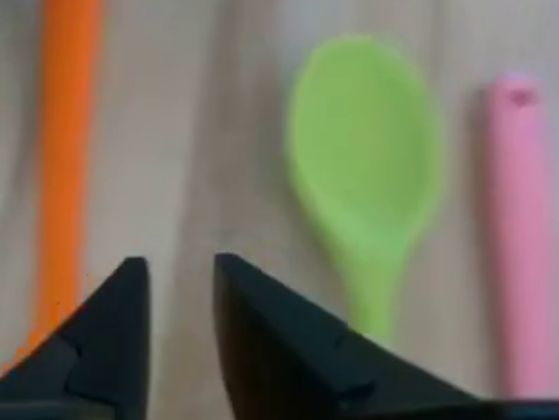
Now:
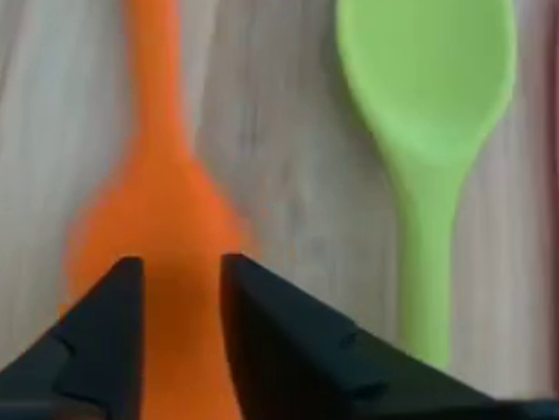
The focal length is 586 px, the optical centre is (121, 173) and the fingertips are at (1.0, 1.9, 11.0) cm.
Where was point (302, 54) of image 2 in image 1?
[263, 168]
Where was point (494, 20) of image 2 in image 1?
[423, 135]
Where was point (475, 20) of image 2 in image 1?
[402, 136]
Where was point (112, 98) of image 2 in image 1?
[110, 200]
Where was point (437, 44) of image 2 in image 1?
[370, 156]
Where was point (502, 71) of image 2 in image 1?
[432, 173]
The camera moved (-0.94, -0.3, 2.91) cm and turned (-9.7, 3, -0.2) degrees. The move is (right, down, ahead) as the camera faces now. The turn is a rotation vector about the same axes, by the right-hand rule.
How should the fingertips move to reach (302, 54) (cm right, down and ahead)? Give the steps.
In image 1: (263, 168)
Lens distortion: small
Without the rotation = (263, 168) rotated by (9.7, -3, 0.2) degrees = (233, 69)
Parallax in x = 233 - 302 = -69 px
Pixels from centre = 233 - 121 = 112 px
Depth = (focal length * move right - pixels from centre * move ahead) / parallax = (586 * (-0.94) - 112 * 2.91) / (-69) = (-550.84 - 325.92) / (-69) = -876.76 / (-69) = 12.7 cm
Right of the camera = (x - centre x) * depth / focal length = (302 - 121) * 12.7 / 586 = 3.9 cm
Down from the camera = (y - centre y) * depth / focal length = (54 - 173) * 12.7 / 586 = -2.6 cm
Offset = (right, down, depth) - fingertips = (3.9, -2.6, 12.7) - (1.0, 1.9, 11.0) = (2.9, -4.5, 1.7) cm
Between the fingers? no
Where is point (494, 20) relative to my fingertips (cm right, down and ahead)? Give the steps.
In image 1: (423, 135)
Lens distortion: small
Without the rotation = (423, 135) rotated by (9.7, -3, 0.2) degrees = (392, 37)
Parallax in x = 392 - 494 = -102 px
Pixels from centre = 392 - 121 = 271 px
Depth = (focal length * move right - pixels from centre * move ahead) / parallax = (586 * (-0.94) - 271 * 2.91) / (-102) = (-550.84 - 788.61) / (-102) = -1339.45 / (-102) = 13.1 cm
Right of the camera = (x - centre x) * depth / focal length = (494 - 121) * 13.1 / 586 = 8.3 cm
Down from the camera = (y - centre y) * depth / focal length = (20 - 173) * 13.1 / 586 = -3.4 cm
Offset = (right, down, depth) - fingertips = (8.3, -3.4, 13.1) - (1.0, 1.9, 11.0) = (7.3, -5.3, 2.1) cm
Between the fingers? no
